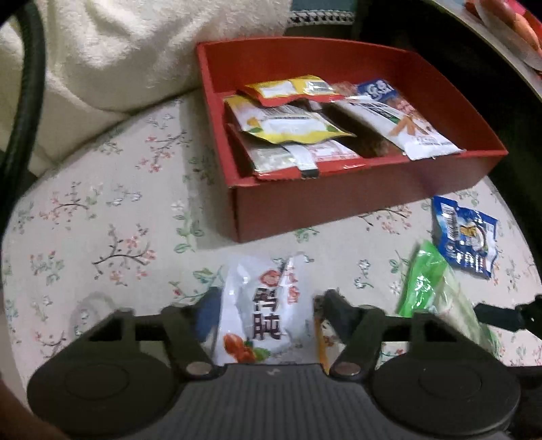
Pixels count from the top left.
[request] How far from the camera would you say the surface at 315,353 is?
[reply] 15.4 cm
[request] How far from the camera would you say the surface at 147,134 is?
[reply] 21.6 cm
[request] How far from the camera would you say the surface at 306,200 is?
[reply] 14.8 cm
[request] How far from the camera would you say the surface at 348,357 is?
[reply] 6.4 cm
